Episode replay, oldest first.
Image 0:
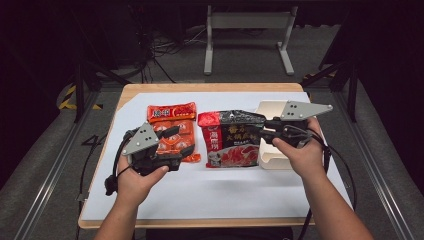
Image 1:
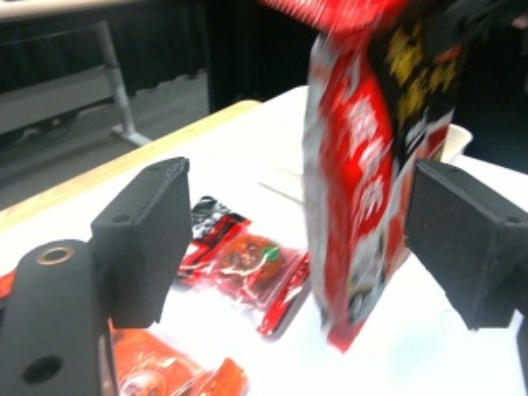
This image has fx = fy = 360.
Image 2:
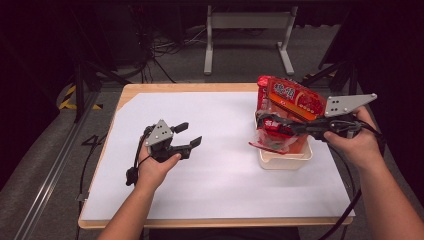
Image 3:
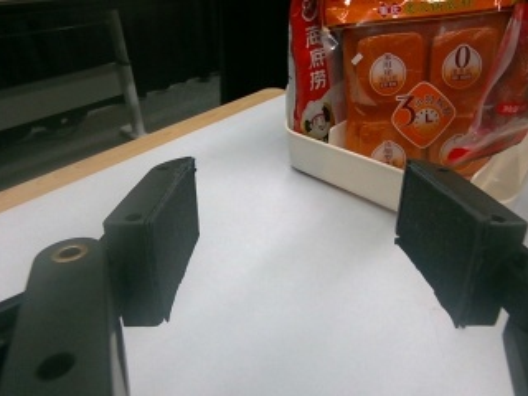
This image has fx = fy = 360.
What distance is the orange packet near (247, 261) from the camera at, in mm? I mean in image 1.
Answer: Looks like 340 millimeters.
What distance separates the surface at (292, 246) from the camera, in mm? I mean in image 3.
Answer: Roughly 304 millimeters.
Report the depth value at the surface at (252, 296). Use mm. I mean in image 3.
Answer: The depth is 263 millimeters.
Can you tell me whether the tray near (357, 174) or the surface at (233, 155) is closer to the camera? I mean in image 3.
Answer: The tray near (357, 174) is closer to the camera.
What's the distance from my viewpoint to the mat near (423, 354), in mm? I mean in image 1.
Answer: About 285 millimeters.
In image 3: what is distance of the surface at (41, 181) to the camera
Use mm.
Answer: That's 402 millimeters.
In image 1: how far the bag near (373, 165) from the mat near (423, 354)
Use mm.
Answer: That's roughly 205 millimeters.
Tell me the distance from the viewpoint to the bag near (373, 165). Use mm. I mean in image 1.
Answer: 159 millimeters from the camera.
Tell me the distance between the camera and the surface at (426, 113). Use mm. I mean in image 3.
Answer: About 330 millimeters from the camera.
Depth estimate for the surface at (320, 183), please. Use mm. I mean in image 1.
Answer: Depth: 166 millimeters.
